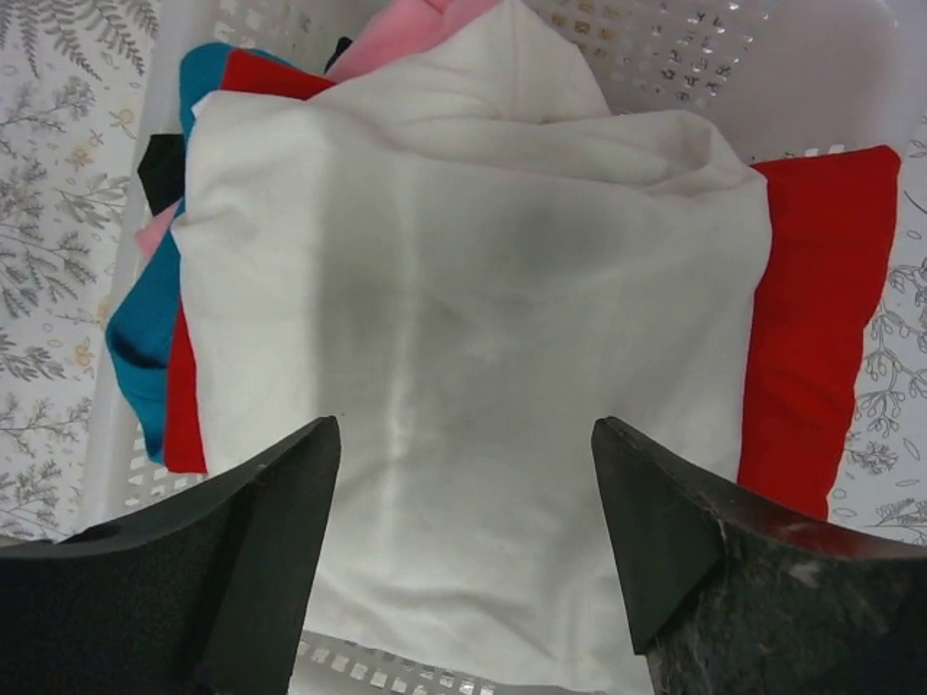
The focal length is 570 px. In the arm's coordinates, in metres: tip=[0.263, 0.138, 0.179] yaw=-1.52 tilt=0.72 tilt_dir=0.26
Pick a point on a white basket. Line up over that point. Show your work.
White basket: at (793, 76)
Going straight down, the gripper lands at: (478, 406)
Gap right in the picture ≈ 0.106 m
Gap up in the picture ≈ 0.110 m
Picture right, in the arm's axes = (cos(yaw), sin(yaw)) = (cos(-1.52), sin(-1.52)) = (0.051, -0.999)
Picture up, in the arm's axes = (-sin(yaw), cos(yaw)) = (0.999, 0.051)
Move = gap right × picture right + gap up × picture up = 0.106 × (0.051, -0.999) + 0.110 × (0.999, 0.051) = (0.115, -0.100) m
Goal = tip + move = (0.263, 0.138) + (0.115, -0.100) = (0.378, 0.038) m
Length of the move = √(0.115² + (-0.100)²) = 0.152 m
Lined up to begin with (within 0.02 m)? 0.152 ≥ 0.02, so no
